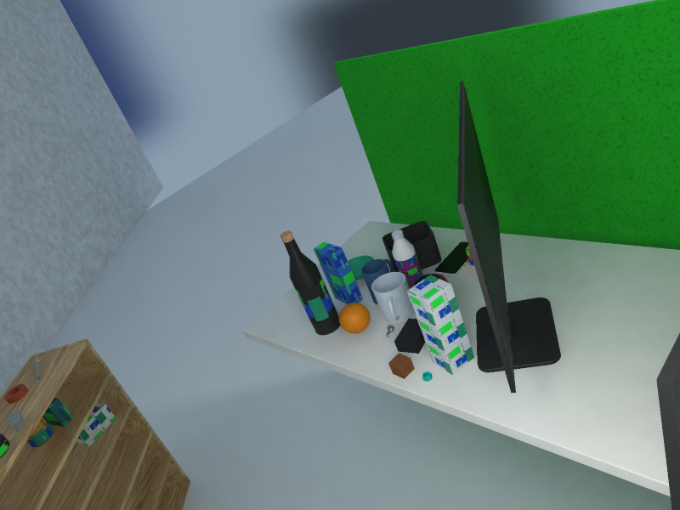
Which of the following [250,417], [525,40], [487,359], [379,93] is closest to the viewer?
[487,359]

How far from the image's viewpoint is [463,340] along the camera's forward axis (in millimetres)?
1215

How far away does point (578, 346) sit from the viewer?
46.08 inches

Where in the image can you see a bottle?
(405, 257)

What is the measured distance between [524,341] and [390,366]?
11.74 inches

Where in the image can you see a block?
[401,365]

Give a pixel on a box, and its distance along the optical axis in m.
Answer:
(410,337), 1.331 m

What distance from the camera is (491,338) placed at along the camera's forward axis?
1.266 m

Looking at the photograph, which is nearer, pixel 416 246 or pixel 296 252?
pixel 296 252

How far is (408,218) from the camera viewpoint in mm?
2029

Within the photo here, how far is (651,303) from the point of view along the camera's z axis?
1.201m

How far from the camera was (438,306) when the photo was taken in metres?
1.151

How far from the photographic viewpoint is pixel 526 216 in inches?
66.11

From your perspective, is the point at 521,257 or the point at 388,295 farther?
the point at 521,257

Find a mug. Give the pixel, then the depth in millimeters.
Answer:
(393,300), 1420 millimeters

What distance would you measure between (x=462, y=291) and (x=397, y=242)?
0.211 meters

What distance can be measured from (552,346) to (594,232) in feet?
1.709

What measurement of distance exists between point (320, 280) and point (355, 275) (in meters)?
0.224

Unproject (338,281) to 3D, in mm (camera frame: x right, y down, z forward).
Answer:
(-4, 74, 1566)

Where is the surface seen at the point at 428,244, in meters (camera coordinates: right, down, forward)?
(0.249, -0.030, 1.590)

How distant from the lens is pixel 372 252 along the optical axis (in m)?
1.812
